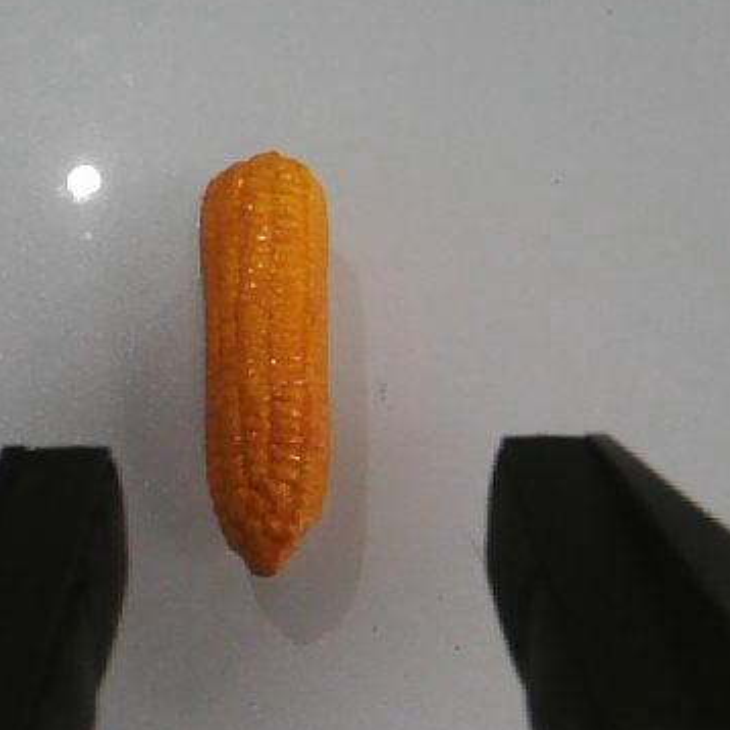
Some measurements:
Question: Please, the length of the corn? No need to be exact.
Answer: 5 in

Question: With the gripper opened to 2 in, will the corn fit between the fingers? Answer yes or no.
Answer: yes

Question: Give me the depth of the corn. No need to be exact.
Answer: 13 in

